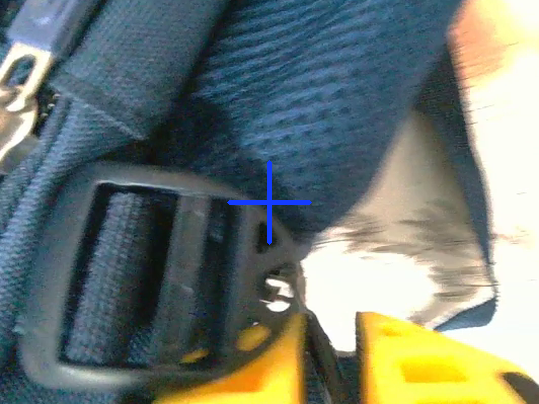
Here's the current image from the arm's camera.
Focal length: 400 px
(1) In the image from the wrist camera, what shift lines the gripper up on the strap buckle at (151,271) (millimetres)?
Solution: 32 mm to the left and 28 mm up
